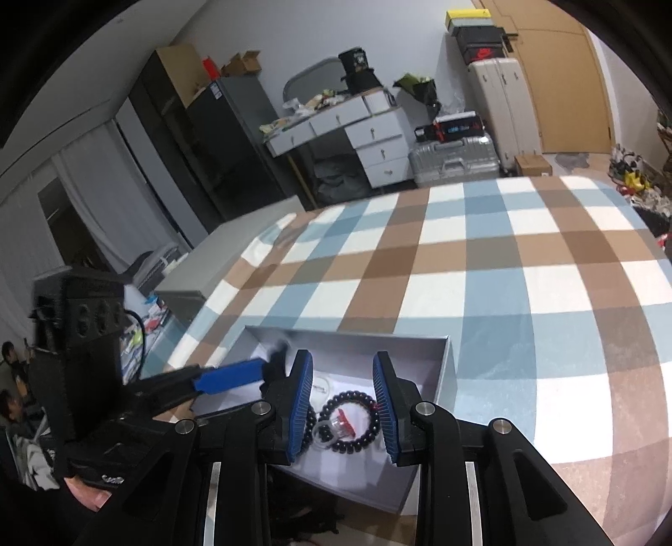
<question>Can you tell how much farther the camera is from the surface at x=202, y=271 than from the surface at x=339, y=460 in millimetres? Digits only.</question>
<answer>350</answer>
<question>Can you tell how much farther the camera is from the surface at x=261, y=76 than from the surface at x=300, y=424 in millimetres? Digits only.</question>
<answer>1514</answer>
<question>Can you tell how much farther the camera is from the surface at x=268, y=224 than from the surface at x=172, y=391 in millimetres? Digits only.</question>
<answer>409</answer>
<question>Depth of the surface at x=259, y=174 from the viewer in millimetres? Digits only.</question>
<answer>1833</answer>
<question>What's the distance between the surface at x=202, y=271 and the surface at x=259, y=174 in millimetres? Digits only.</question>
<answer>1627</answer>
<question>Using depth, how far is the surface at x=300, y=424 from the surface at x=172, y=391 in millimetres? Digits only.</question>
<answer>124</answer>
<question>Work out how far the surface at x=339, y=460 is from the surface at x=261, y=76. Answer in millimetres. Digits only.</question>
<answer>2558</answer>
